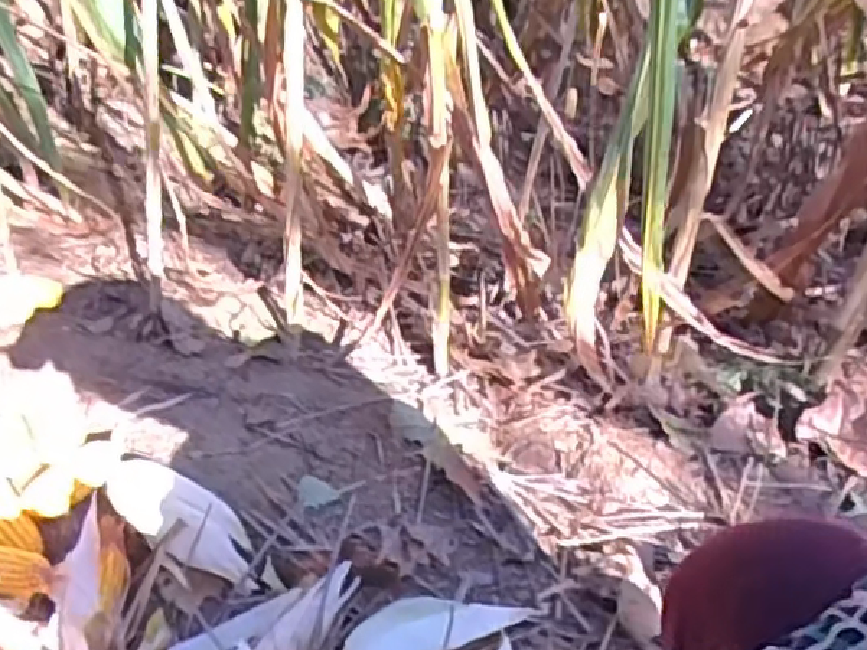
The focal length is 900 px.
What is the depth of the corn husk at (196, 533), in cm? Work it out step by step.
Edges: (105, 490), (254, 582)
True size ≈ 17.9 cm
Apparent size = sqrt((254 - 105)^2 + (582 - 490)^2) = 175 px
Depth = focal length * true size / apparent size = 900 * 17.9 / 175 = 92.1 cm
